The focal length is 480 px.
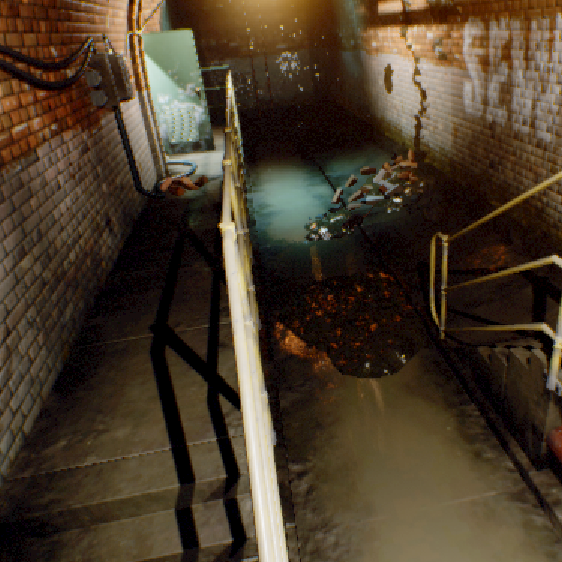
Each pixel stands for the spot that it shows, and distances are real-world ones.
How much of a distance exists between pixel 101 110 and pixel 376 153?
6.42 meters

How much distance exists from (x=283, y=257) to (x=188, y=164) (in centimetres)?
288

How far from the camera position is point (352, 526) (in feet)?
10.4

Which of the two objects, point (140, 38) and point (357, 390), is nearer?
point (357, 390)

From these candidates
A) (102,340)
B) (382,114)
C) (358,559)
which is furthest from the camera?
(382,114)

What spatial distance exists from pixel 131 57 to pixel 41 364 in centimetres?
567

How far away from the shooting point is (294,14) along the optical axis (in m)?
14.9

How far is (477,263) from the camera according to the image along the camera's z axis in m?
5.62

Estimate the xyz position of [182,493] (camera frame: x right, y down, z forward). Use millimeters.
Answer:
(-498, 1110, 2528)

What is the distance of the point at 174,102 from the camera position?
9363 mm

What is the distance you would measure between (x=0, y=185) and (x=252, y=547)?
2615 millimetres

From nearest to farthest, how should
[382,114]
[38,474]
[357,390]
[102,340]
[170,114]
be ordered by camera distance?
[38,474] < [102,340] < [357,390] < [170,114] < [382,114]

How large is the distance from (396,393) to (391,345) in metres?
0.60

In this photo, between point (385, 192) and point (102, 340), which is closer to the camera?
point (102, 340)

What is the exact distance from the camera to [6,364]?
292cm

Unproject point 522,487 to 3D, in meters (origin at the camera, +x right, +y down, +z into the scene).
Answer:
(1.72, 1.47, 3.20)

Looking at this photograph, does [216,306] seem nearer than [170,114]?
Yes

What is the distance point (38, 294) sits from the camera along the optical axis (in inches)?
135

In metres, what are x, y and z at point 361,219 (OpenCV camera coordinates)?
(1.33, -0.97, 7.57)

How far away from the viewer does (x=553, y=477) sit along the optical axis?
3087 millimetres

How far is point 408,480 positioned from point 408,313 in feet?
7.37

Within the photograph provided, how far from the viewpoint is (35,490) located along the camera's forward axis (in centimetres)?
263

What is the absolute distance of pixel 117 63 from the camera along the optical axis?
18.9 ft
